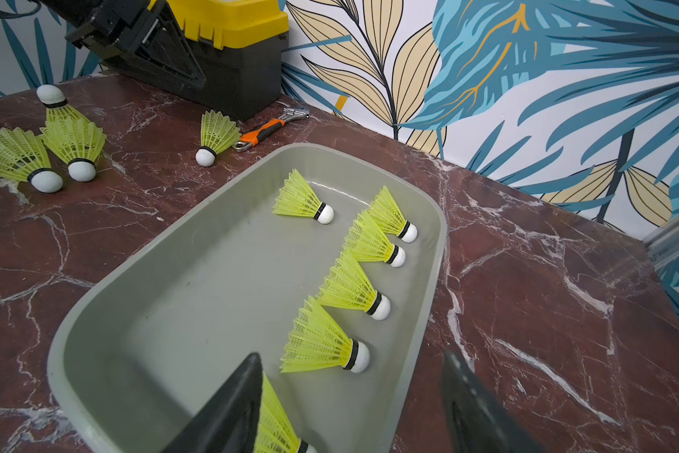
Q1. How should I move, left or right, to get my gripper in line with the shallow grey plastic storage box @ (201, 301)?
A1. left

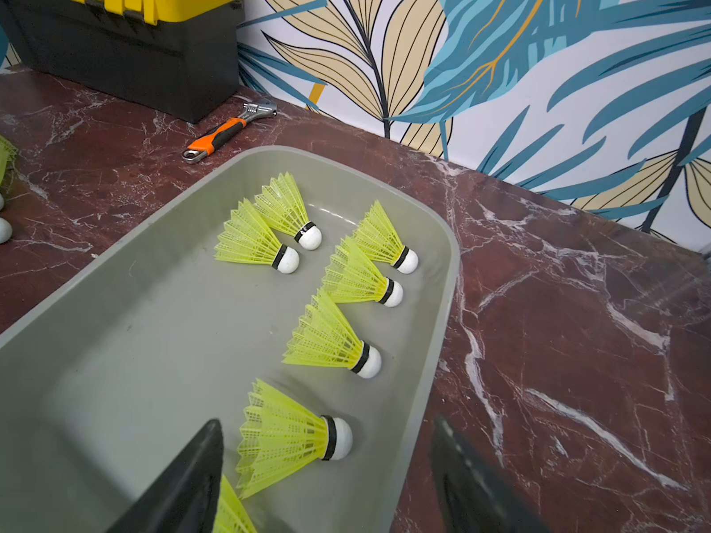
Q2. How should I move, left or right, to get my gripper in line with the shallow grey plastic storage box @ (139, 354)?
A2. left

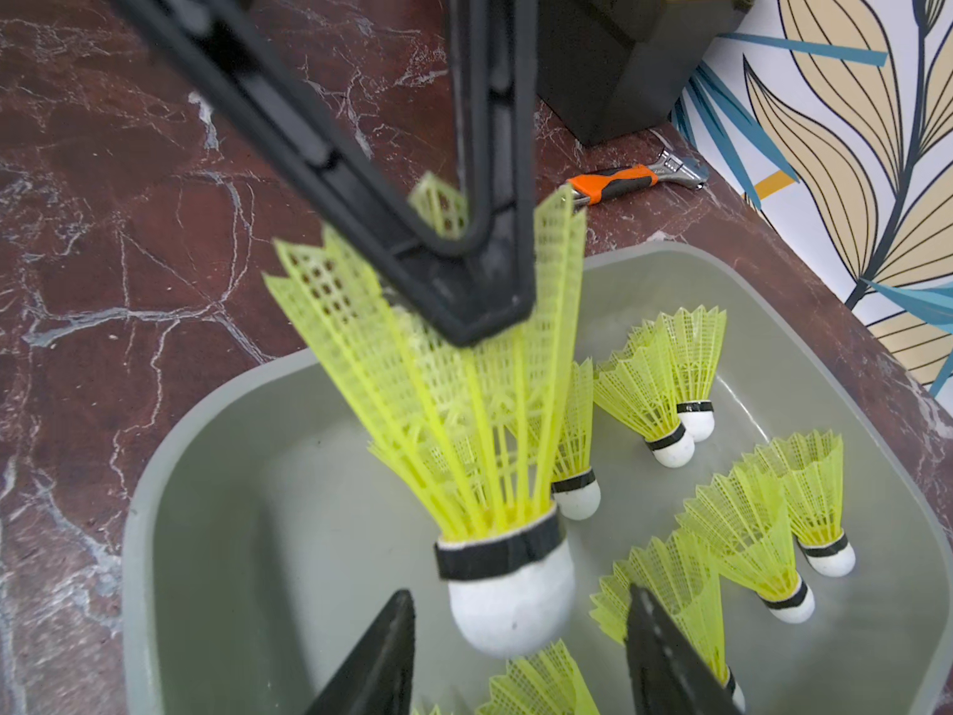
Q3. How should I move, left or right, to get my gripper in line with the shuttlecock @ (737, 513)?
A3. right

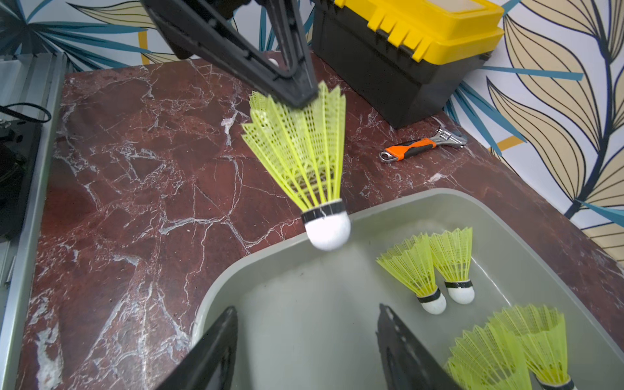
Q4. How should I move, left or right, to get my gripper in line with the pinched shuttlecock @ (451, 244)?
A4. right

